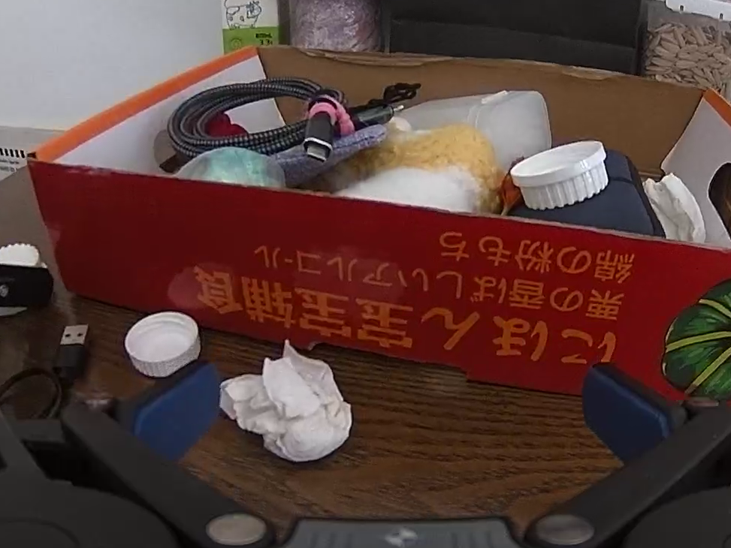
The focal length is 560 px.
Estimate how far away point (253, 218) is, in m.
0.180
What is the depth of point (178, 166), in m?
0.295
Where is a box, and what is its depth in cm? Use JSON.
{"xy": [403, 293], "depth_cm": 18.3}
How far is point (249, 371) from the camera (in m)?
0.202
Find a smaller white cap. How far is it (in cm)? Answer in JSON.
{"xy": [162, 343], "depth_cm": 19.9}
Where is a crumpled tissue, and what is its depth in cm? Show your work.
Location: (290, 405)
Edges: (262, 367), (322, 458)
Span in pixels = √((322 − 262)² + (458 − 367)²) = 109 px
Physical span ≈ 3.4 cm
Distance = focal length × physical span ÷ span in pixels = 560 × 3.4 ÷ 109 = 17.5 cm
